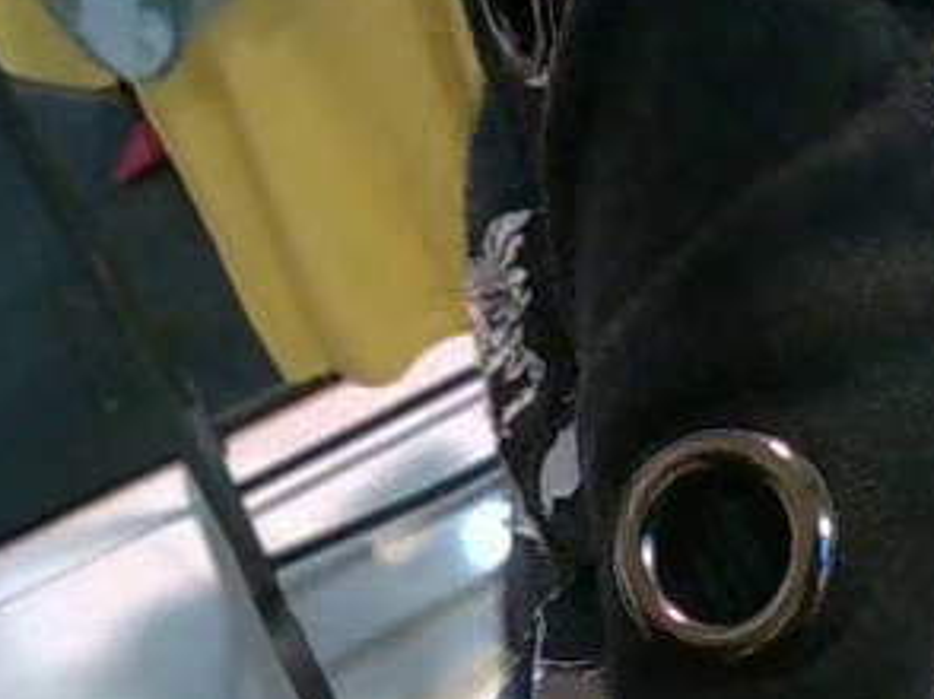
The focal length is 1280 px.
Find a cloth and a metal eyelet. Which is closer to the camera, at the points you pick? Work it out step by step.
Cloth: pixel (316, 115), depth ≈ 80.1 cm
Metal eyelet: pixel (719, 468), depth ≈ 6.4 cm
Compare the depths: 6.4 < 80.1
Closer to the camera: metal eyelet
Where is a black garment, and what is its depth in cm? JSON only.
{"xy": [748, 227], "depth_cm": 6.6}
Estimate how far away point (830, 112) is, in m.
0.065
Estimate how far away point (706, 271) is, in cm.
6.7
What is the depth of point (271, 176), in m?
0.812
